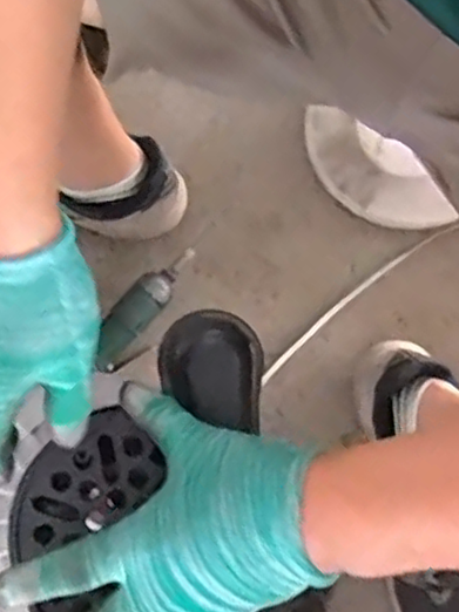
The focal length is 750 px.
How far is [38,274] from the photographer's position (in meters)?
0.362

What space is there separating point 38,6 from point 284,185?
51.5 centimetres

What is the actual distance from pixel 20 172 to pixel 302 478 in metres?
0.207

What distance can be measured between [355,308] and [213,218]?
0.174 m

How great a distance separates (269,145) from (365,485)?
50.6cm

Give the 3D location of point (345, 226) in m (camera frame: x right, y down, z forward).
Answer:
(0.123, -0.085, 0.813)

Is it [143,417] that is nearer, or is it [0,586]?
[0,586]

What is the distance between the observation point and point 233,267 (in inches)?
31.55

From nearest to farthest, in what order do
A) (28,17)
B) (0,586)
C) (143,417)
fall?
(28,17)
(0,586)
(143,417)

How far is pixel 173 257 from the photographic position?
31.10 inches

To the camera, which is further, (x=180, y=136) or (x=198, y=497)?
(x=180, y=136)

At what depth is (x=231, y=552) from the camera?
400 millimetres

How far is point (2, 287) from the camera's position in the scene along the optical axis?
36.2cm

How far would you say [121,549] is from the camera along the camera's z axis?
0.403 m

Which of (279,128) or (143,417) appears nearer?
(143,417)

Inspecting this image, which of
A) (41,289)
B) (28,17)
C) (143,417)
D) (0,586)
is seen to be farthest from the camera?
(143,417)

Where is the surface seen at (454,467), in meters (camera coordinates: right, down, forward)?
(0.101, 0.072, 0.364)

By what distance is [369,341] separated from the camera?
79.7cm

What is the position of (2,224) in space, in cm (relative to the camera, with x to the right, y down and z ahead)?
(-10.9, -3.9, 35.4)

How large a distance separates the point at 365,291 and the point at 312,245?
7.2 centimetres

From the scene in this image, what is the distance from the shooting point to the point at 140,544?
1.318 ft

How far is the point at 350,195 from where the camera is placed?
31.56 inches

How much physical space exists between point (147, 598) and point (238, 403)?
5.80 inches
